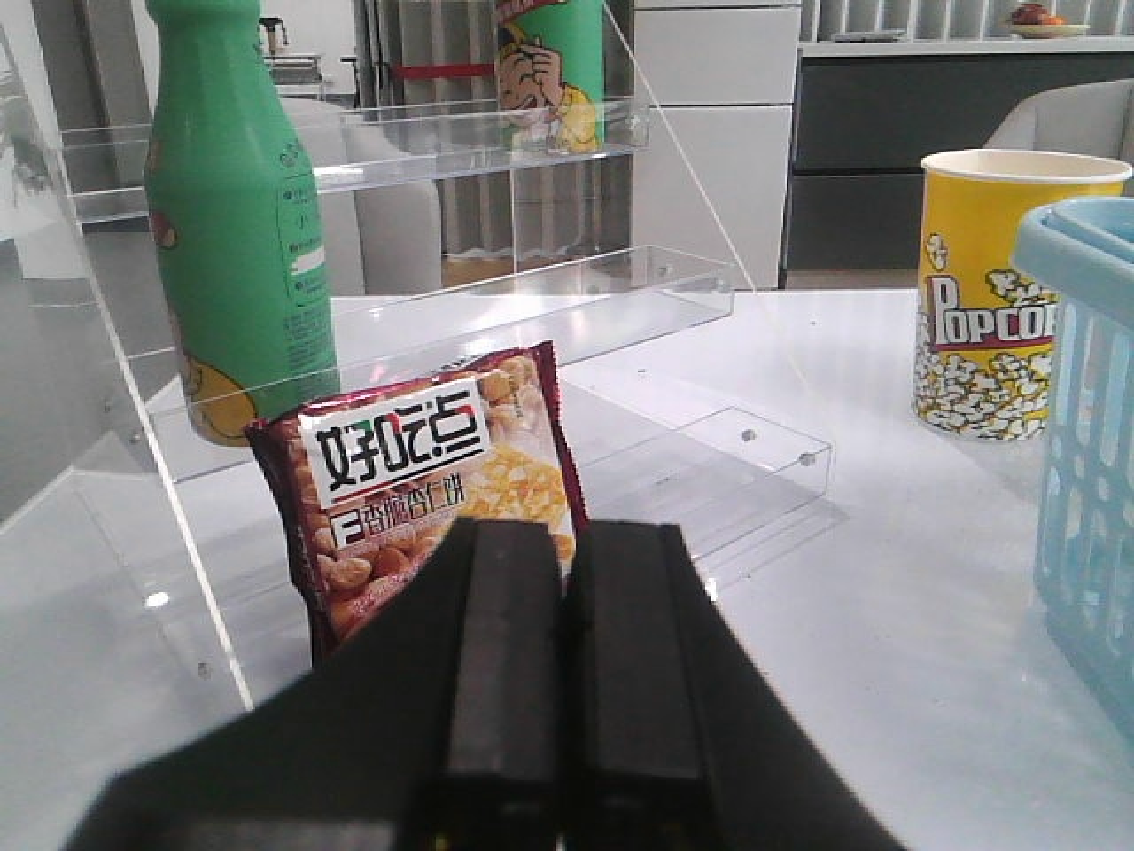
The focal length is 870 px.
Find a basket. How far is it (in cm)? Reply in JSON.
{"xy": [1072, 243], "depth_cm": 32.2}
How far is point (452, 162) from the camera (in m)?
0.466
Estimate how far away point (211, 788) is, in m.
0.060
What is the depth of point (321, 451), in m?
0.340
